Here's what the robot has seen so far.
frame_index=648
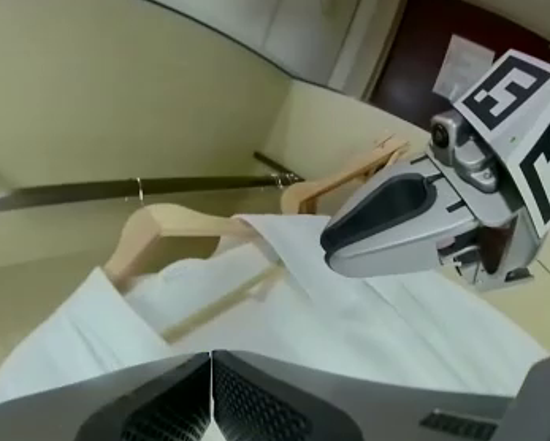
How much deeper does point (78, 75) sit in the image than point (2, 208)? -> ~5 inches
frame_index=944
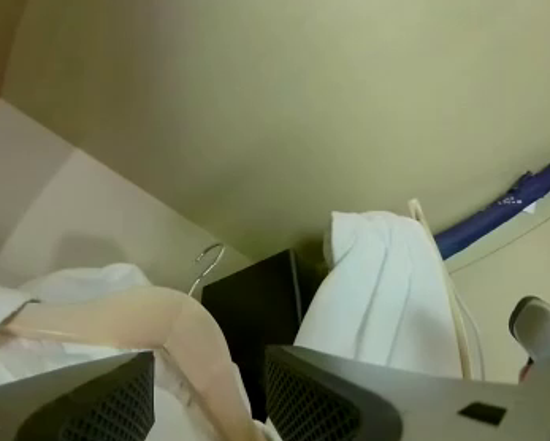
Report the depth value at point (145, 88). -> ~11 inches
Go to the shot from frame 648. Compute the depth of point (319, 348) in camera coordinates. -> ~8 inches
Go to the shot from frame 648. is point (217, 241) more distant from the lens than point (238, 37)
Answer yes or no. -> no
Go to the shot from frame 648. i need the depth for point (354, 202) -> ~8 inches
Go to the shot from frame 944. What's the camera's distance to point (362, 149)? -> ~16 inches
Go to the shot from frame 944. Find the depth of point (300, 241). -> ~23 inches
